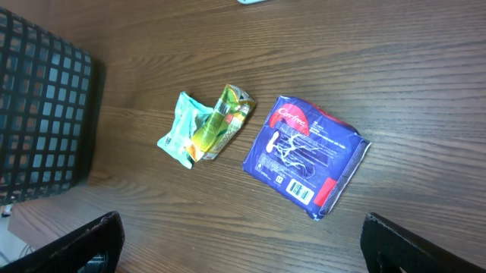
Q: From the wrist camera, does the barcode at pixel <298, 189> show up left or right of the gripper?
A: I'm going with right.
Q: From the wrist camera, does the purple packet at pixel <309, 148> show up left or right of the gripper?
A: I'm going with right.
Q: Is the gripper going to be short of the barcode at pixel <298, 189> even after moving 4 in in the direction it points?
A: Yes
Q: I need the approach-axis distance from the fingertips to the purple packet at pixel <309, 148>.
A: Around 20.6 cm forward.
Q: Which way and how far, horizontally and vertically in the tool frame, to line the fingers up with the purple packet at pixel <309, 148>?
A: Go 8.6 cm right and 7.4 cm down.
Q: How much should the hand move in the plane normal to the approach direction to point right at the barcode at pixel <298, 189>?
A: You'd move 7.2 cm right and 12.3 cm down.
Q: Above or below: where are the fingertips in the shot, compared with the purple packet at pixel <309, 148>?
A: The fingertips appear below the purple packet at pixel <309, 148> in the shot.
